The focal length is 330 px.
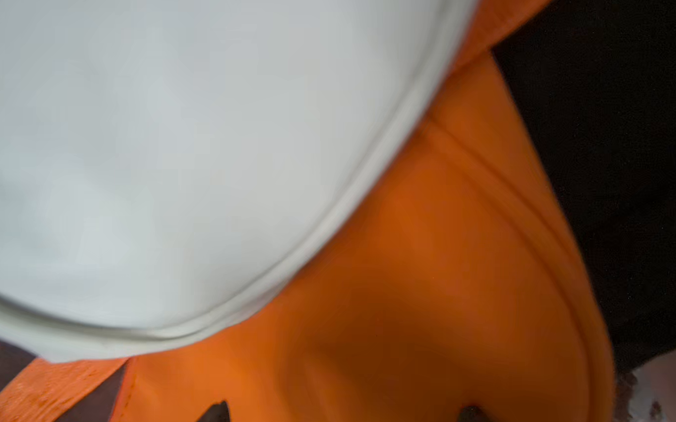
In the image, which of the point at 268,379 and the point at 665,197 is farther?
the point at 268,379

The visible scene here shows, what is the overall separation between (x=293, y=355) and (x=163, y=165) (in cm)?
6.7

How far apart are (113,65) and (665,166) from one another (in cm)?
14.2

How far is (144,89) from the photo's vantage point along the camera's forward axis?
0.080 meters

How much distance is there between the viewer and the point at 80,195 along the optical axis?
0.291 feet

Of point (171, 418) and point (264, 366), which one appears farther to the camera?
point (171, 418)

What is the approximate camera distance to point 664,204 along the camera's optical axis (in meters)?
0.088

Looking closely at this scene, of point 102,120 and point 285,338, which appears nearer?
point 102,120

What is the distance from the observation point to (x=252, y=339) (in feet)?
0.370

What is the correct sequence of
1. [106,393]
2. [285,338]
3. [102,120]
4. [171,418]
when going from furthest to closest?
[106,393], [171,418], [285,338], [102,120]

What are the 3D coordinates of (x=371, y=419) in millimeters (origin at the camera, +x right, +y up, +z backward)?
(10, -61, -100)

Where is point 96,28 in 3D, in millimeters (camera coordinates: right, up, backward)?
(-58, 40, -82)

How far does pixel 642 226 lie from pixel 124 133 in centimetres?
13.8

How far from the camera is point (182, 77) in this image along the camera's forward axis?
7.6 centimetres

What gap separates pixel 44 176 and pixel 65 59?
0.097 feet

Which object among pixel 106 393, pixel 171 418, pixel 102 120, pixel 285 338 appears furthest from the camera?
pixel 106 393

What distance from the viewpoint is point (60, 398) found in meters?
0.150

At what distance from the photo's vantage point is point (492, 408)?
3.47 inches

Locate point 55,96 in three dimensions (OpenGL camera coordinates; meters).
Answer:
(-0.073, 0.027, -0.088)

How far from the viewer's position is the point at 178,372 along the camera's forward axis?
13.2cm

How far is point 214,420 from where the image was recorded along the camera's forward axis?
0.264 feet

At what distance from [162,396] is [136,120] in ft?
0.367

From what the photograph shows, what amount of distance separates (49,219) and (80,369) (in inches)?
3.29
